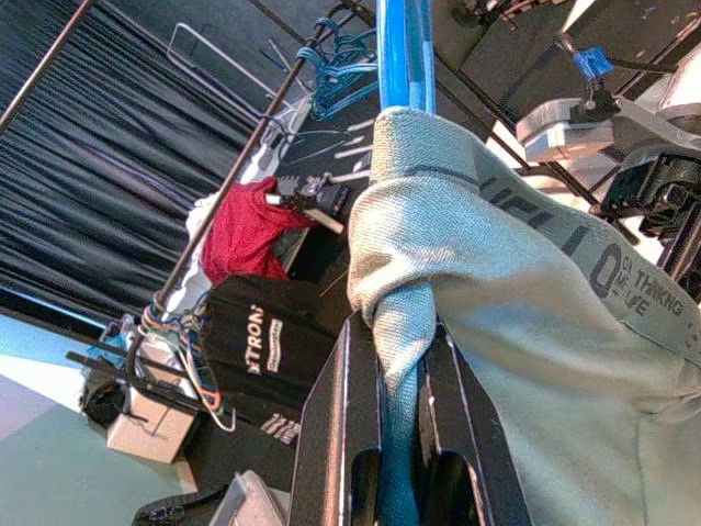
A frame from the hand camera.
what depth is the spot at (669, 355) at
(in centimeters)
roughly 16.9 centimeters

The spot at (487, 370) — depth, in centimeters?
roughly 11.1 centimeters

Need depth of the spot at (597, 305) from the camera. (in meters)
roughly 0.133 meters

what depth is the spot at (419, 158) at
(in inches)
roughly 3.8 inches

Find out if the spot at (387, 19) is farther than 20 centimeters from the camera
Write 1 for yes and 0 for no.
0

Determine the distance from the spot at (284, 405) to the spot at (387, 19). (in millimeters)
roughly 890 millimeters

